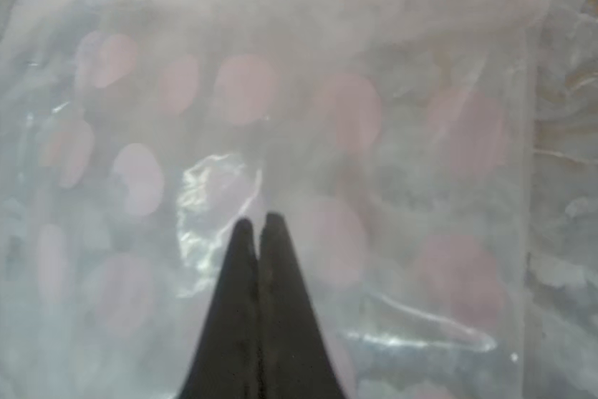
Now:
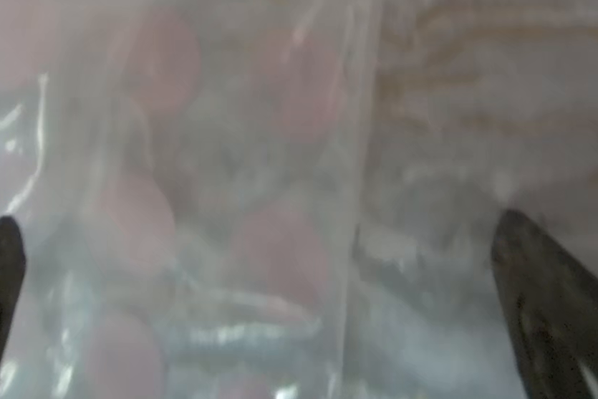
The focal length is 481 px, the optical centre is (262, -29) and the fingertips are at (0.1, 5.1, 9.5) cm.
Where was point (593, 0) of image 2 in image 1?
out of view
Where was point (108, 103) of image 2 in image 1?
[311, 144]
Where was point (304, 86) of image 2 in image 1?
[472, 132]
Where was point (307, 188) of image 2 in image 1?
[480, 218]
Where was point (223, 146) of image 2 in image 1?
[405, 182]
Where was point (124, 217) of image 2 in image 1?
[323, 237]
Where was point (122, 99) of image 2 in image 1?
[323, 142]
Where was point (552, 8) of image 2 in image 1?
out of view
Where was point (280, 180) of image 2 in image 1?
[455, 211]
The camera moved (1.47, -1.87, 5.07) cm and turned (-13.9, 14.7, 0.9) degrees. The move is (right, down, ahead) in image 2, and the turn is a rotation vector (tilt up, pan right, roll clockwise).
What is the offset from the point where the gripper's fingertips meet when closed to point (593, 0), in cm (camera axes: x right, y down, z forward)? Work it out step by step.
Match in image 1: out of view, so can't triangulate
Depth: about 9.6 cm
Right of the camera = (x - centre x) * depth / focal length = (593 - 262) * 9.6 / 481 = 6.6 cm
Down from the camera = (y - centre y) * depth / focal length = (0 - (-29)) * 9.6 / 481 = 0.6 cm
From the fingertips = (right, down, depth) - fingertips = (6.6, 0.6, 9.6) - (0.1, 5.1, 9.5) = (6.5, -4.5, 0.1) cm
Between the fingers? no
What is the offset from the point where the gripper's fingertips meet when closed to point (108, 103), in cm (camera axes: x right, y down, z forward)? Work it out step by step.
Match in image 1: (311, 144)
Lens distortion: small
With the camera's turn undone = (311, 144) rotated by (13.9, -14.7, -0.9) degrees = (189, 21)
Parallax in y = 21 - 103 = -82 px
Pixels from centre = 21 - (-29) = 50 px
Depth = (focal length * move down - pixels from centre * move ahead) / parallax = (481 * (-1.87) - 50 * 5.07) / (-82) = (-899.47 - 253.5) / (-82) = -1152.97 / (-82) = 14.1 cm
Right of the camera: about -4.5 cm
Down from the camera: about 3.6 cm
From the fingertips = (right, down, depth) - fingertips = (-4.5, 3.6, 14.1) - (0.1, 5.1, 9.5) = (-4.6, -1.5, 4.6) cm
Between the fingers? no
